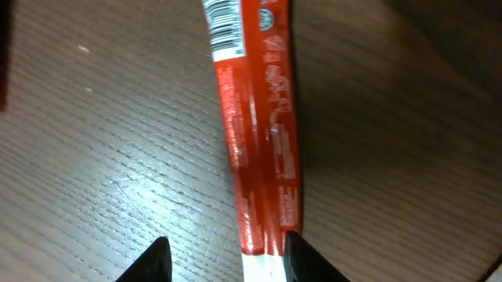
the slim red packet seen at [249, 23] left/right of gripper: right
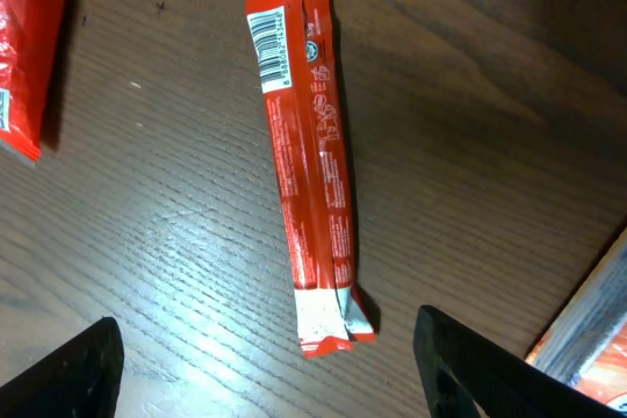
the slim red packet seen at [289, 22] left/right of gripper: right
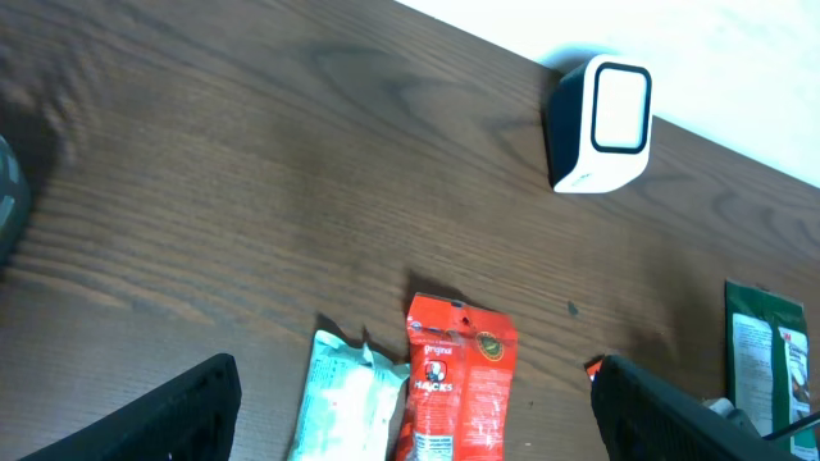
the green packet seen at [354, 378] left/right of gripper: left
